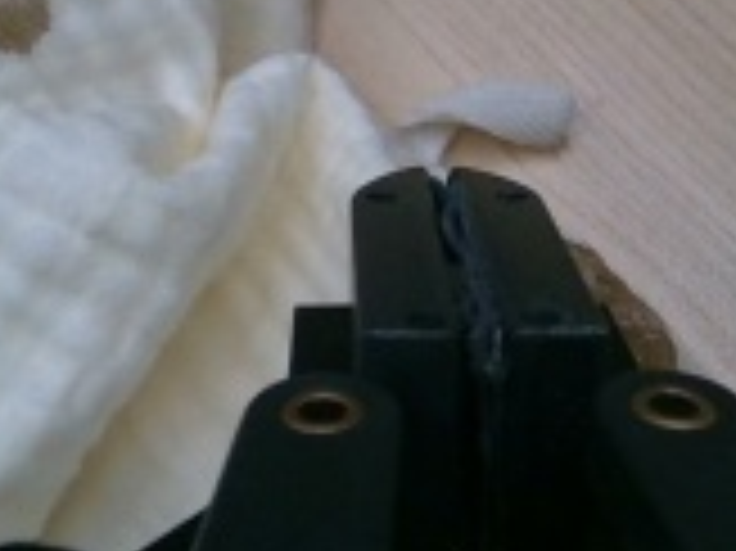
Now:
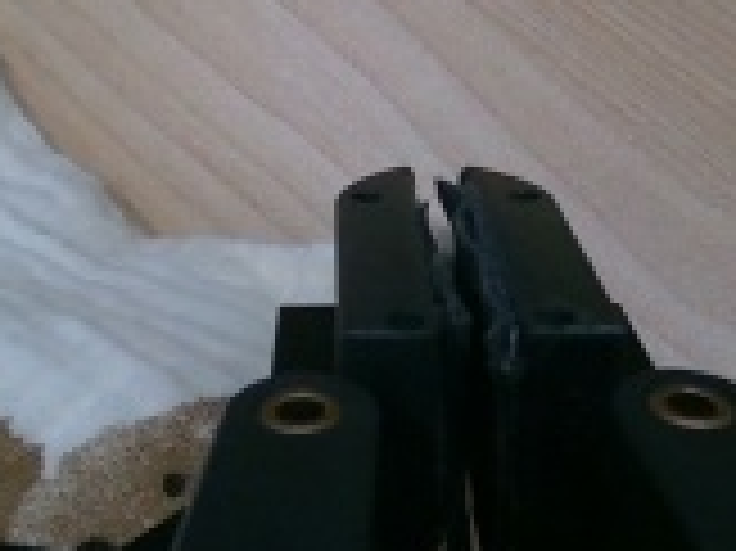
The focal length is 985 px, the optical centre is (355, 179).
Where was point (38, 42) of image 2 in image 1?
hidden
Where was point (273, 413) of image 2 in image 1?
on the gripper
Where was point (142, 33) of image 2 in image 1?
hidden
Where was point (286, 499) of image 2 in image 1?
on the gripper
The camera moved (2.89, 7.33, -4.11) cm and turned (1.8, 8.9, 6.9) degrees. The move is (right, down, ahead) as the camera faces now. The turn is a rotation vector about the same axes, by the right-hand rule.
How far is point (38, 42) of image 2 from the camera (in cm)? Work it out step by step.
Match in image 1: hidden, so can't triangulate
Estimated depth ≈ 18.2 cm
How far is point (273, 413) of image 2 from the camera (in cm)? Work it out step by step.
Match in image 1: it moves with the camera, so can't triangulate
Estimated depth ≈ 7.1 cm
